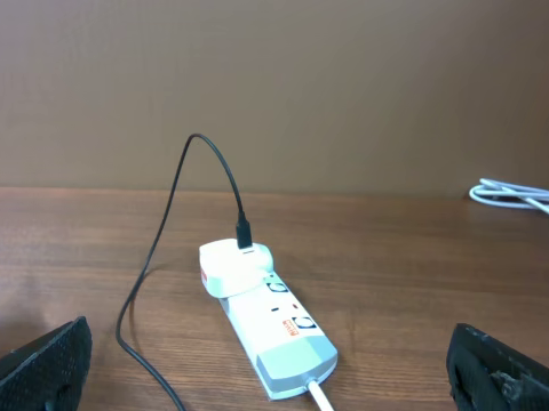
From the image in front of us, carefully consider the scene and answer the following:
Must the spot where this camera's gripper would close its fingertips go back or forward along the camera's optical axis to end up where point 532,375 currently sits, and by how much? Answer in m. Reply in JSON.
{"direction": "back", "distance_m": 0.028}

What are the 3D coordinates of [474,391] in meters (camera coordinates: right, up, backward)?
(0.045, -0.042, -0.084)

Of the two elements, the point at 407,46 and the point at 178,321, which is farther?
the point at 407,46

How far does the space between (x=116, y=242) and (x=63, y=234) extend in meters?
0.084

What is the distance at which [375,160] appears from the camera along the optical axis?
2.057ft

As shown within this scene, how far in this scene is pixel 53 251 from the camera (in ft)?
1.542

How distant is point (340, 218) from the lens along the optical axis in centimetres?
56.3

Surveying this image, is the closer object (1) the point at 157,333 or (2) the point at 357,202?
(1) the point at 157,333

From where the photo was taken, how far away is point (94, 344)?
1.088 feet

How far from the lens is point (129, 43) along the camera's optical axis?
1.824 feet

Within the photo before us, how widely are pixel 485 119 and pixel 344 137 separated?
8.76 inches

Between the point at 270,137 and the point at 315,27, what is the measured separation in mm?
178

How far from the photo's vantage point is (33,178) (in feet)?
2.169

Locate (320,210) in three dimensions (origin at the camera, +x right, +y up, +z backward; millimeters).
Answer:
(73, -8, -587)

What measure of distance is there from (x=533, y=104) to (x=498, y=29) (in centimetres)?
13.4

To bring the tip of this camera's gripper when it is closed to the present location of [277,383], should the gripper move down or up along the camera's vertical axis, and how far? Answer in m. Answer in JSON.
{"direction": "down", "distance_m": 0.098}

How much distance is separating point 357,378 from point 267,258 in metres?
0.134

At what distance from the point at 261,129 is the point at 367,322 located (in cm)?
36.2

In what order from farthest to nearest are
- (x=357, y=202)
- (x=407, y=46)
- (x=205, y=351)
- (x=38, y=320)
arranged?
(x=357, y=202), (x=407, y=46), (x=38, y=320), (x=205, y=351)

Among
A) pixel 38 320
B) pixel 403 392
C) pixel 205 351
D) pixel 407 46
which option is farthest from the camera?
pixel 407 46

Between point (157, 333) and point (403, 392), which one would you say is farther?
point (157, 333)

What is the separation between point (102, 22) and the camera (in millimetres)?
543

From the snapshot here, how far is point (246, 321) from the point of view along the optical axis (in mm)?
326

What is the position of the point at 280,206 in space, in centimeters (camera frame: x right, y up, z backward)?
(1.0, -0.1, -59.9)

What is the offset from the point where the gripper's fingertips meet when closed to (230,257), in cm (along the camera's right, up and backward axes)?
(-4.1, -1.6, -26.4)

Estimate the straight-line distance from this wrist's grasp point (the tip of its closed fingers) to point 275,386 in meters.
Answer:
0.209

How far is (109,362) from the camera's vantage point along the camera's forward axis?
313mm
